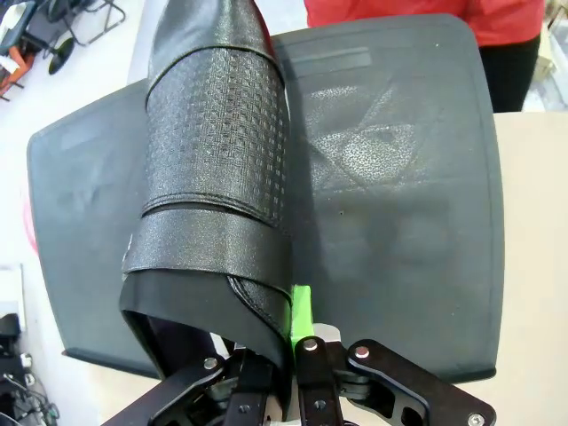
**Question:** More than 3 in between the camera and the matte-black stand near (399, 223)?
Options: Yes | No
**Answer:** Yes

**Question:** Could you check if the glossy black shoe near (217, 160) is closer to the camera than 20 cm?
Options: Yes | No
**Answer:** Yes

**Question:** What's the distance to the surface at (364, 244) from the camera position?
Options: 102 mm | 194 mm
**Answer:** 194 mm

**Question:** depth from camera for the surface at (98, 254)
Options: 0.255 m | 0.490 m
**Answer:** 0.255 m

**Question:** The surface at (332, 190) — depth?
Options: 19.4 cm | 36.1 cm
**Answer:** 19.4 cm

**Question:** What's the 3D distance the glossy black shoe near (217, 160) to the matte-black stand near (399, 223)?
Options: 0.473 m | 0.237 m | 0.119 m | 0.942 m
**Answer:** 0.119 m

